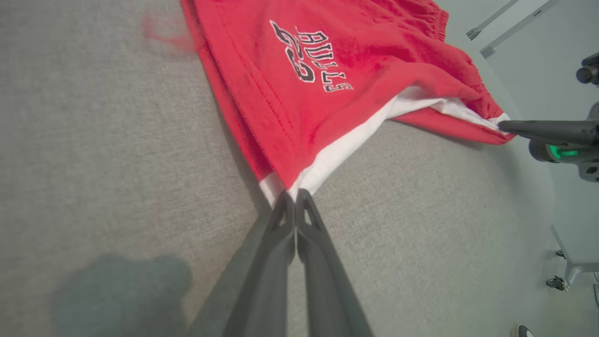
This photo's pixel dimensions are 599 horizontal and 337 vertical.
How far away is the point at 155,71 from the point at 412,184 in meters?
0.194

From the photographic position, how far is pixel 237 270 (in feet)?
0.343

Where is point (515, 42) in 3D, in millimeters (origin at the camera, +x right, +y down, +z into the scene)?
(1005, -549, 994)

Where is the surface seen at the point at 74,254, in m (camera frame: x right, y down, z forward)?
(-0.082, 0.034, 0.082)

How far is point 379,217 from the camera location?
0.158m

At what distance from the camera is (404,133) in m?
0.210

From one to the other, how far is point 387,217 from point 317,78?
110mm

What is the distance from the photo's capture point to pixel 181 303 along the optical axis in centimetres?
9.1

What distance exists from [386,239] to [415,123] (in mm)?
122

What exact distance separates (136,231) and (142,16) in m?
0.124

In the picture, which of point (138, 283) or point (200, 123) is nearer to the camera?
point (138, 283)

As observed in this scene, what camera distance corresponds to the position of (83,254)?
0.272 ft

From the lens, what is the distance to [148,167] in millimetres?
104

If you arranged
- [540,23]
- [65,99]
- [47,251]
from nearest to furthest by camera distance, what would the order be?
[47,251] → [65,99] → [540,23]

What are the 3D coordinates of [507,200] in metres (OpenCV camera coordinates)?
(0.261, 0.046, 0.274)

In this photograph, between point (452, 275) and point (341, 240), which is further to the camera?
point (452, 275)

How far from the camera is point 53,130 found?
9.3 centimetres

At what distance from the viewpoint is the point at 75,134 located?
9.6 centimetres

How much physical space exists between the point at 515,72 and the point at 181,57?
4.720 feet

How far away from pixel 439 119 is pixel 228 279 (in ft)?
0.768

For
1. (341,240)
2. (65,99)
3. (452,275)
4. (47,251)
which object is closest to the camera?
(47,251)

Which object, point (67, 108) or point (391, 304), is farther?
point (391, 304)

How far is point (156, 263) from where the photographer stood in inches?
3.63
